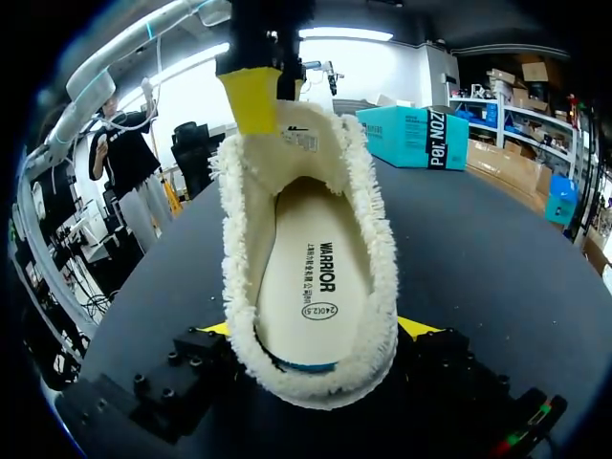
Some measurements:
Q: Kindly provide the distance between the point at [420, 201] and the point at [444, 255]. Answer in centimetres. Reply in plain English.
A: The distance is about 12.3 centimetres.
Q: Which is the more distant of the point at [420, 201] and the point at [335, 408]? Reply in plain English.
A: Farther: the point at [420, 201]
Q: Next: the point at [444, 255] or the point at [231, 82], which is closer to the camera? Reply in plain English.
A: That would be the point at [231, 82].
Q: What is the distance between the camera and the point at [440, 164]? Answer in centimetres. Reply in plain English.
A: Looks like 41.0 centimetres.
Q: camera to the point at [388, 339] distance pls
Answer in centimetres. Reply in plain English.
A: Its depth is about 6.7 centimetres.
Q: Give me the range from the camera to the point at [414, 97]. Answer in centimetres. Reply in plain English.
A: Roughly 279.6 centimetres from the viewpoint.
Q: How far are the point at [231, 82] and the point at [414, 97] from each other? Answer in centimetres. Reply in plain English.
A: It comes to 431.8 centimetres.
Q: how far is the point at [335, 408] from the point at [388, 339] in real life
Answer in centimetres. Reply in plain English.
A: Roughly 4.8 centimetres.
